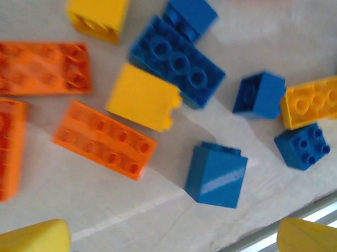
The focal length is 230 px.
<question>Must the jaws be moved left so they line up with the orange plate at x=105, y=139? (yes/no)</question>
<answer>yes</answer>
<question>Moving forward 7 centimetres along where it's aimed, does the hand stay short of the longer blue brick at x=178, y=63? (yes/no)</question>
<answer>yes</answer>
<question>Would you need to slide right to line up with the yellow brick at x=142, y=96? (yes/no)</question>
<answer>no</answer>
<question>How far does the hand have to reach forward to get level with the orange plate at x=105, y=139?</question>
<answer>About 7 centimetres along the axis.</answer>
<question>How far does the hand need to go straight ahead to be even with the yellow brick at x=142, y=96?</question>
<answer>Close to 8 centimetres.</answer>
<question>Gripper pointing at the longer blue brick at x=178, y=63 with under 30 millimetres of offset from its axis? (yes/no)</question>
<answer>no</answer>
